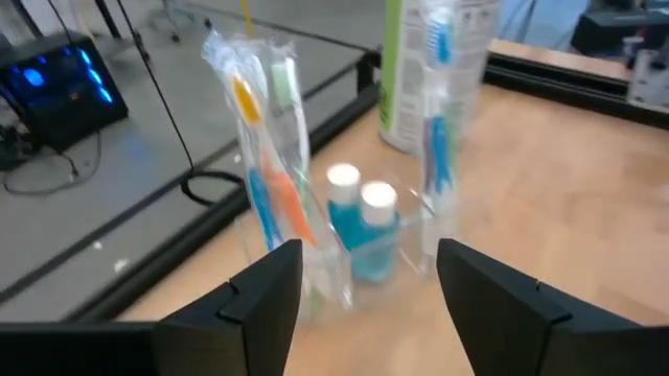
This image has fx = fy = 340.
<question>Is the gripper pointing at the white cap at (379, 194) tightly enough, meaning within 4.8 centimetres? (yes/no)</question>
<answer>yes</answer>
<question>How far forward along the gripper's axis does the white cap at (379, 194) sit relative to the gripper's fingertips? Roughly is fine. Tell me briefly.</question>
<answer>11 centimetres forward.</answer>
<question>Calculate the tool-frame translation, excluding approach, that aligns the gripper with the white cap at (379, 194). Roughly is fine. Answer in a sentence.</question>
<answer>Move the gripper 2 centimetres right and 2 centimetres down.</answer>
